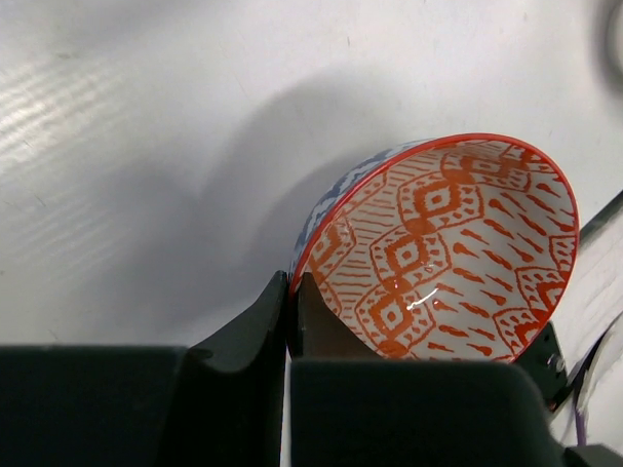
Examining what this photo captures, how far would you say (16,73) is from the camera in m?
0.140

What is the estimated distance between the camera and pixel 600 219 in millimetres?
317

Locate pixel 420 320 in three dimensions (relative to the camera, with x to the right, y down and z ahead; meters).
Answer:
(0.049, 0.039, 0.181)

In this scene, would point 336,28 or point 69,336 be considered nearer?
point 69,336

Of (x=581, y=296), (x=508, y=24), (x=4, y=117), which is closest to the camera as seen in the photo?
(x=4, y=117)

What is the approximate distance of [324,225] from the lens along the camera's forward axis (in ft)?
0.405

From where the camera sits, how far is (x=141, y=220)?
0.544 feet

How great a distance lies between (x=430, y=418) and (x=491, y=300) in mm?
162

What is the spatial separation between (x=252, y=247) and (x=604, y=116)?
28.8 cm

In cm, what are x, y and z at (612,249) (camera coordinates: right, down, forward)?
(24.9, 1.4, 32.9)

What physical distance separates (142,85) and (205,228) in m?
0.063

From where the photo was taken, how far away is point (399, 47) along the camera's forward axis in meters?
0.208

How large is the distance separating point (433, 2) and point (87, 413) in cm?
24.3

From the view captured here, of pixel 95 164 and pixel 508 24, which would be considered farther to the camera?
pixel 508 24

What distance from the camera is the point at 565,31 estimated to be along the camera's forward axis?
0.867ft

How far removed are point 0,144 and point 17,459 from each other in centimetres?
15.0

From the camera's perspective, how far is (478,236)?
0.174 m

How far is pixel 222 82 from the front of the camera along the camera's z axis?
6.74 inches

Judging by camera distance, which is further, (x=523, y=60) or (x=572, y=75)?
(x=572, y=75)

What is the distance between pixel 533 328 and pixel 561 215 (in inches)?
2.00

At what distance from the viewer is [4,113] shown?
5.52 inches

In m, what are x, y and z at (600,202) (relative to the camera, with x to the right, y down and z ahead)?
(0.231, -0.025, 0.317)

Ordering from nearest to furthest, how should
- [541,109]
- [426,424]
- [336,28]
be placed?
1. [426,424]
2. [336,28]
3. [541,109]
